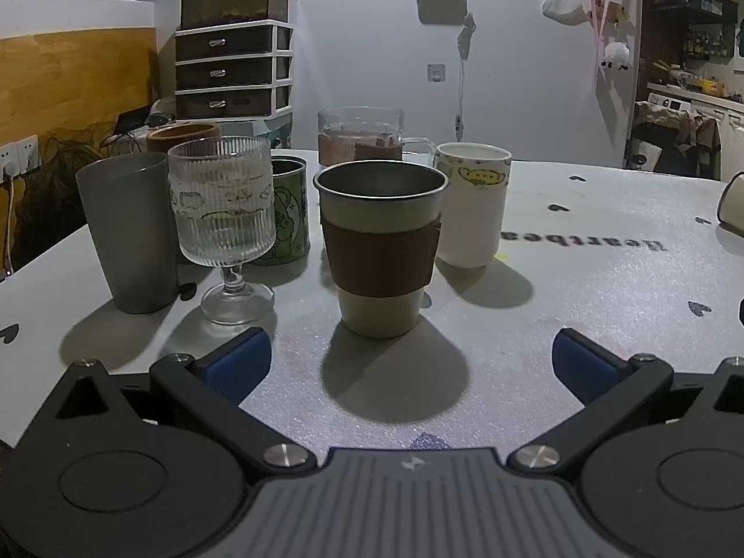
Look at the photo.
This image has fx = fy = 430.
Do you think the plain beige cup seen at <379, 208> is too wide for the gripper fingers if they open to 3 centimeters?
Answer:
yes
What displacement of the white paper cup seen at <477, 172>, in camera-frame left/right, up/down and forward/back, would make it coincide with the plain beige cup seen at <379, 208>? Give it in centimetres. Round it.
Answer:
7 centimeters to the left, 3 centimeters down and 10 centimeters back
